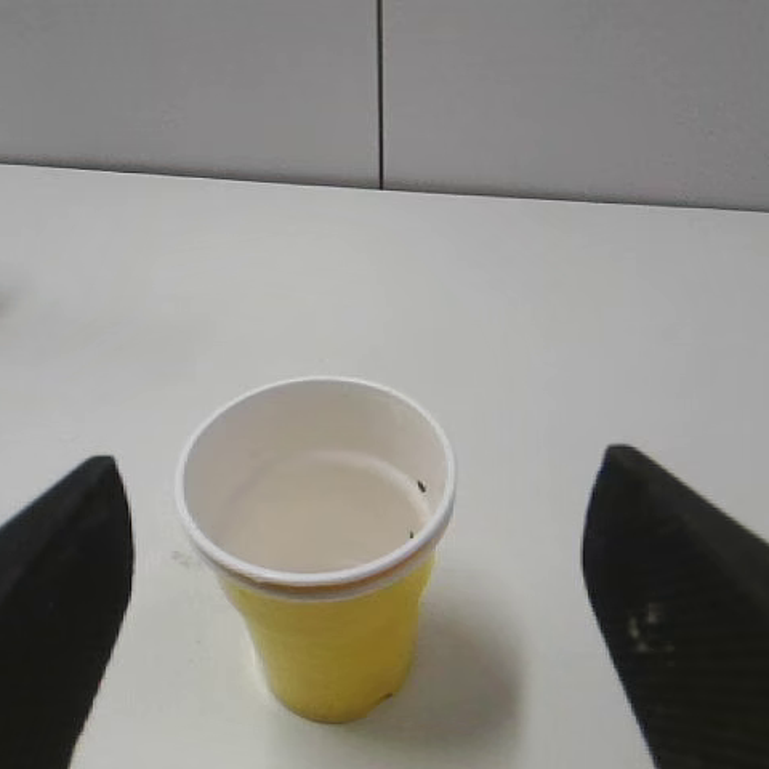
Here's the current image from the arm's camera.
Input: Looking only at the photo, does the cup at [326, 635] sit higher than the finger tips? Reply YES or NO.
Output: NO
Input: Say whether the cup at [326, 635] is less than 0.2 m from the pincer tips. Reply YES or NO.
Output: YES
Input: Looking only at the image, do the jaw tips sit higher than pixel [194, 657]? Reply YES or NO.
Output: YES
